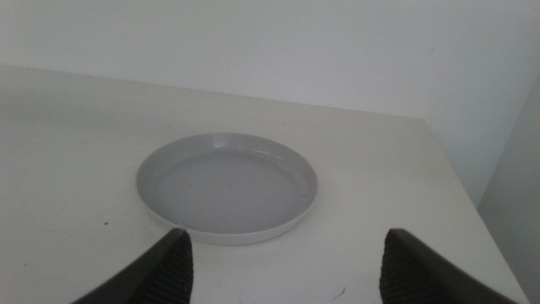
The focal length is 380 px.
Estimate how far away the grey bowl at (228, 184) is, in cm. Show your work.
Physical size ≈ 18.3 cm
Edge pixels: (138, 189), (316, 189)
Apparent size = 316 - 138 = 178 px
Distance = focal length · physical size / apparent size = 380 · 18.3 / 178 = 39.1 cm
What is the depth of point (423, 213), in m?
0.412
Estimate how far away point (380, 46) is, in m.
0.585
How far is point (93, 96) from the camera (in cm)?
57.7
